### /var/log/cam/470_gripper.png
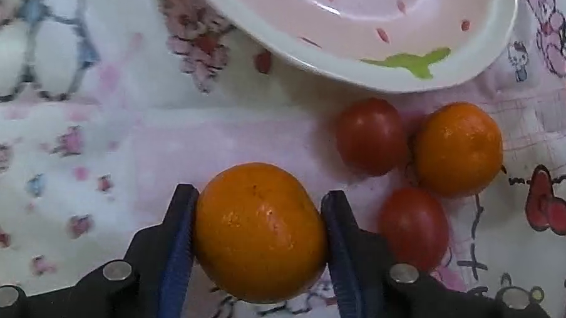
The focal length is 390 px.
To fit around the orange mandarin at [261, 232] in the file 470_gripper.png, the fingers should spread 1.4 inches.
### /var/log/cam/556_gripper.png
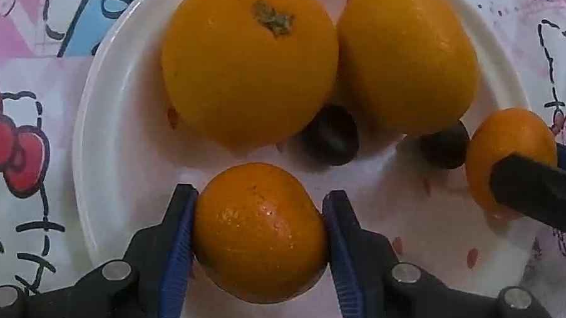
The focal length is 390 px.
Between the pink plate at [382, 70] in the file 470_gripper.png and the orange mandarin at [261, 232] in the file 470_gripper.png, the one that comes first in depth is the orange mandarin.
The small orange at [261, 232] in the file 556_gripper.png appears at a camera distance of 3.7 inches.
